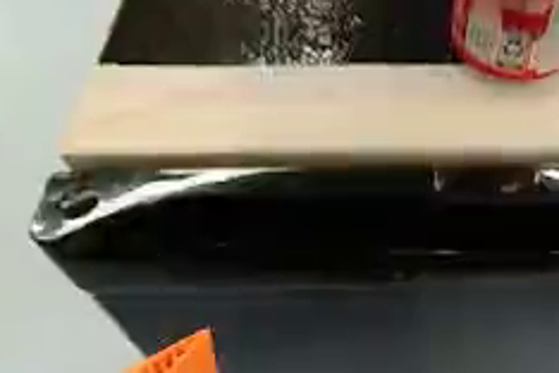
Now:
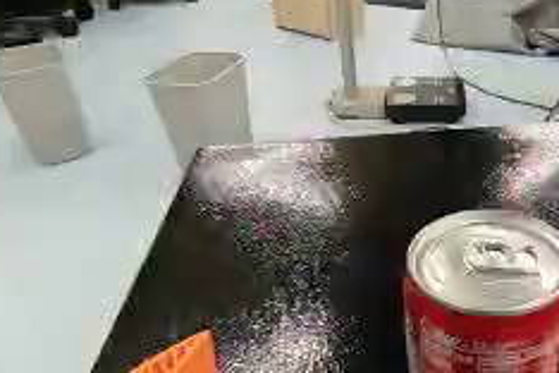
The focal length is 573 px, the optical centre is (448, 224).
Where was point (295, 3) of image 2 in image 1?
out of view
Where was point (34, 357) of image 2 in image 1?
[27, 64]
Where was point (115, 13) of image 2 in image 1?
out of view
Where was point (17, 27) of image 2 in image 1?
out of view
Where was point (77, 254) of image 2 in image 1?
out of view
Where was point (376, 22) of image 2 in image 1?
out of view
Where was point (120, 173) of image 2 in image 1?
out of view
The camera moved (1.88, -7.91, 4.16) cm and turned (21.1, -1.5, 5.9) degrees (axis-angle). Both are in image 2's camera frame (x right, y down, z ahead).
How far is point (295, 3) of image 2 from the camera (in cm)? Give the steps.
Match in image 1: out of view, so can't triangulate
Depth ≈ 351.9 cm
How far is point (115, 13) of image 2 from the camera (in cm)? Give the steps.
Match in image 1: out of view, so can't triangulate
Depth ≈ 424.9 cm
